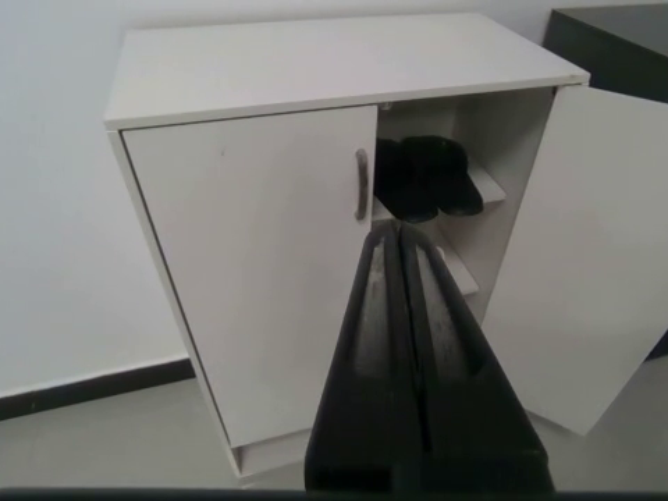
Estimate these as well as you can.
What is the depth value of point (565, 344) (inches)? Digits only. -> 26.3
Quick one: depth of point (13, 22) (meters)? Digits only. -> 0.537
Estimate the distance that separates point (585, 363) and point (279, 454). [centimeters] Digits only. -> 56.9
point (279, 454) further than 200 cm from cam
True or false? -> false
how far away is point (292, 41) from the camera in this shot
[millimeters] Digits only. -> 518
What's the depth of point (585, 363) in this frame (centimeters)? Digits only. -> 67.2
